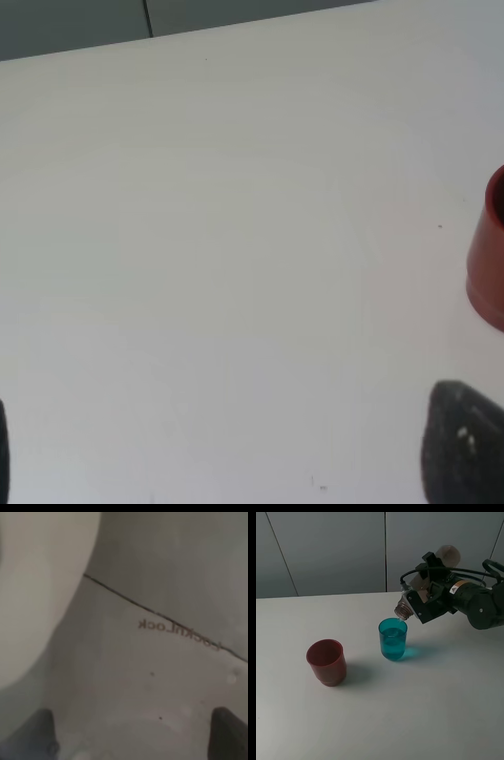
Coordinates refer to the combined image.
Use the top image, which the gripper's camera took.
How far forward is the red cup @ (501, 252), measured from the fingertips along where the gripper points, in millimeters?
approx. 193 mm
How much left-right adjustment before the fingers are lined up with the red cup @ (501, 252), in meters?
right 0.189 m
